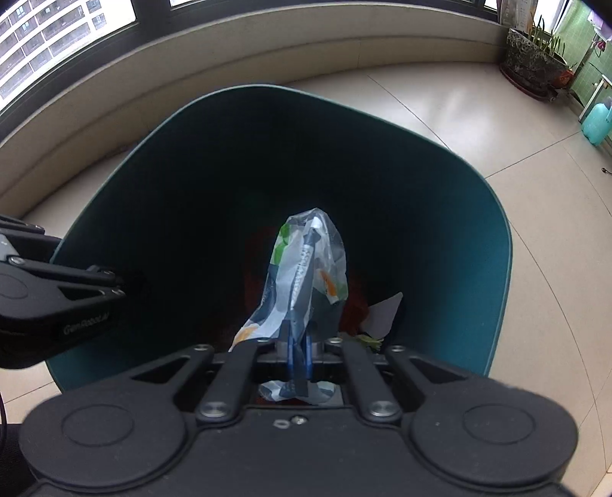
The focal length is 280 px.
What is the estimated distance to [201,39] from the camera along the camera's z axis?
0.433 metres

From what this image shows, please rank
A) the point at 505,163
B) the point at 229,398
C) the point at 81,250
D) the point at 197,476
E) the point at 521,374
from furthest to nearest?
the point at 505,163
the point at 521,374
the point at 81,250
the point at 229,398
the point at 197,476

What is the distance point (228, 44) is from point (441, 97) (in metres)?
0.572

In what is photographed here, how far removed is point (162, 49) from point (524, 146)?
36.60 inches

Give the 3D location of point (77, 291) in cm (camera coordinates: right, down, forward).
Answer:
(-11.1, 1.4, 11.1)

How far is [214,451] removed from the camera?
44mm

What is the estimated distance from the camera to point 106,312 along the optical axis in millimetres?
128

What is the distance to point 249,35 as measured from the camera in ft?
1.539

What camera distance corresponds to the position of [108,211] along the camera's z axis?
141mm

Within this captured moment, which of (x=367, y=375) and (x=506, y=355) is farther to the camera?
(x=506, y=355)

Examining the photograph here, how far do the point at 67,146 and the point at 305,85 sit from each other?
61.0 cm

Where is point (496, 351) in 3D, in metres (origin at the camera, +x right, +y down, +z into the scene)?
(0.335, 0.151, 0.382)

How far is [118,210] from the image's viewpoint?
146 millimetres

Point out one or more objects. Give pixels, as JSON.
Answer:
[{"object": "turquoise bottle", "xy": [597, 122]}, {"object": "potted plant", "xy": [532, 57]}]

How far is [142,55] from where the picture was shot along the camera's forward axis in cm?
40.0

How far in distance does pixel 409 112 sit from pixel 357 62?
0.728ft

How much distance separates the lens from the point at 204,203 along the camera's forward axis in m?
0.220

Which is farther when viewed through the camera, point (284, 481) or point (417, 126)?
point (417, 126)
